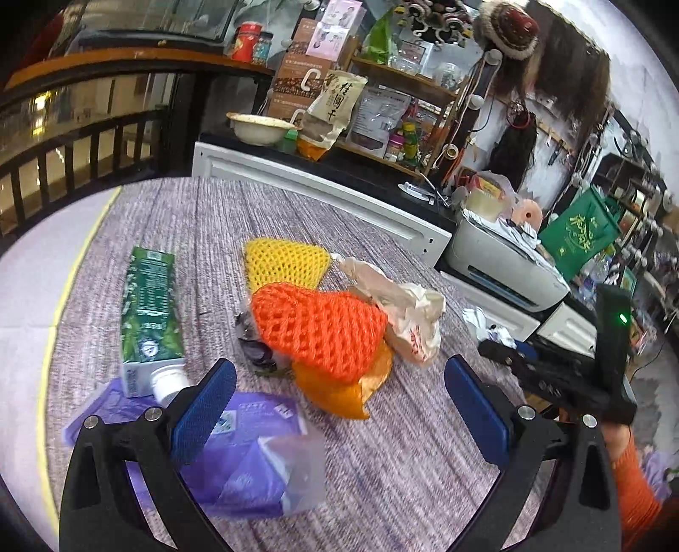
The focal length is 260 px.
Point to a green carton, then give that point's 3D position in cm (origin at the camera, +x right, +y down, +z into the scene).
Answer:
(149, 310), at (-13.1, 1.8, 14.3)

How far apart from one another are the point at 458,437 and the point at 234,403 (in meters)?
0.204

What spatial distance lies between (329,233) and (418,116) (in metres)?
0.651

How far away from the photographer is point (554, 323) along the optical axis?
2.194ft

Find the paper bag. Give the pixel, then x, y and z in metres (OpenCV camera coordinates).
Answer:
(408,314), at (0.048, 0.021, 0.180)

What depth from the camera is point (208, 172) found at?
66.8 cm

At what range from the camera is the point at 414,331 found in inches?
7.25

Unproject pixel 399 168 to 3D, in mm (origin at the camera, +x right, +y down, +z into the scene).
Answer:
(177, -347, 713)

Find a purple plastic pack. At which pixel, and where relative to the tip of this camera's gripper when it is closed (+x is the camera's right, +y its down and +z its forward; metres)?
(251,459), offset (-0.046, 0.056, -0.023)

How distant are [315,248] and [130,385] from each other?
0.805 feet

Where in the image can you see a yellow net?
(284, 259)

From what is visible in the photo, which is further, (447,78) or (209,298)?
(447,78)

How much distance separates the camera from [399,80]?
59.5 centimetres

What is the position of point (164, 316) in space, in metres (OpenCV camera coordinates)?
(-0.121, 0.022, 0.149)

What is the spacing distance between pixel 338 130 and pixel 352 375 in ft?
2.063

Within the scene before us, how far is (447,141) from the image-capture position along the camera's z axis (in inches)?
30.19

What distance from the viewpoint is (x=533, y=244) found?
593mm

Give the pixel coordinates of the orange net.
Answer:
[318, 327]

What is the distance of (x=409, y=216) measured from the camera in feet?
2.022

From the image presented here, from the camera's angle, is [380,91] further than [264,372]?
Yes

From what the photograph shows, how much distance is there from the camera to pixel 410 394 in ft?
0.751

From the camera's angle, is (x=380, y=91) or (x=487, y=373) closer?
(x=487, y=373)
